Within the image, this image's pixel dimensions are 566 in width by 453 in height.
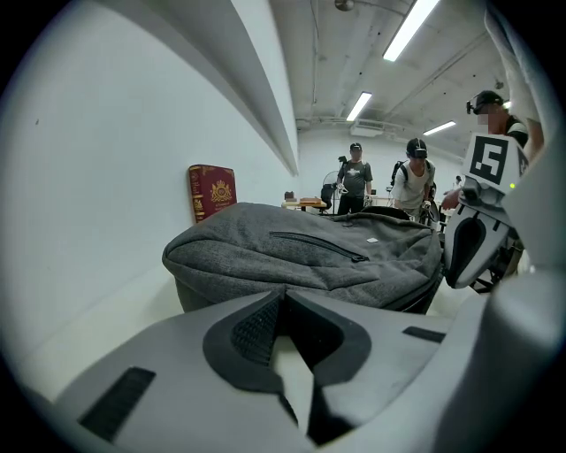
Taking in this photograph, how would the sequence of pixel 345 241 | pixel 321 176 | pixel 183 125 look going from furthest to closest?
pixel 321 176 > pixel 183 125 > pixel 345 241

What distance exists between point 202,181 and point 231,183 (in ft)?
0.41

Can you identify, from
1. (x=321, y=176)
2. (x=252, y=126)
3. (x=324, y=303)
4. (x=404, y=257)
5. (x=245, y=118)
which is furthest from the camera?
(x=321, y=176)

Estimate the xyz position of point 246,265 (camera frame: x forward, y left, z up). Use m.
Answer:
(0.116, 0.032, -0.036)

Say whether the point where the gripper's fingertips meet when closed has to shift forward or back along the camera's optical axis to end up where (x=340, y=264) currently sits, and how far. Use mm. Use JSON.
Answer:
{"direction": "forward", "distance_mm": 53}

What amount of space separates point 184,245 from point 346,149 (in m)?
4.96

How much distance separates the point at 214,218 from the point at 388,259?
262mm

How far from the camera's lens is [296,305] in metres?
0.09

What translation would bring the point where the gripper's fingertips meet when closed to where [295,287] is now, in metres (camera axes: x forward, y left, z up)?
(0.001, -0.004, 0.000)

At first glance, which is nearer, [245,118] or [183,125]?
[183,125]

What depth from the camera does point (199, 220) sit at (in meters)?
0.35

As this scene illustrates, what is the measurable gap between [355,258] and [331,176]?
4.19m

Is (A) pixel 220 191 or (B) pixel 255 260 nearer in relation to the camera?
(B) pixel 255 260

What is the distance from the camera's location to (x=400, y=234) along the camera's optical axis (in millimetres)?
229

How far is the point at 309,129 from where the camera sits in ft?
12.54

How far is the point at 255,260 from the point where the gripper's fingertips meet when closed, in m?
0.04

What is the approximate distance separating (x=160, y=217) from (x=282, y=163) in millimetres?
2020

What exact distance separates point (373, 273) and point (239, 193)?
636 mm

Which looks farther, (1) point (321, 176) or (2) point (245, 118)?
(1) point (321, 176)

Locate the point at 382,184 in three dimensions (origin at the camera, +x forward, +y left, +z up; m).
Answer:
(3.746, -3.359, 1.400)

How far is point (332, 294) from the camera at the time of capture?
0.358 ft

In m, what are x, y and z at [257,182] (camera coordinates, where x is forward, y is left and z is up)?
(0.906, 0.169, 0.307)

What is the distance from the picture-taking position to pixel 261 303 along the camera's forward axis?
3.38 inches

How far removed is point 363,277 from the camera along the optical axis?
4.90 inches

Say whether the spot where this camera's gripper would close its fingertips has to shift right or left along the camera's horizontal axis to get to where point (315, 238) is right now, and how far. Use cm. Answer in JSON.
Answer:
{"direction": "right", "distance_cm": 3.8}

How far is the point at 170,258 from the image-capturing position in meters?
0.10

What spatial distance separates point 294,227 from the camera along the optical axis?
0.667 feet
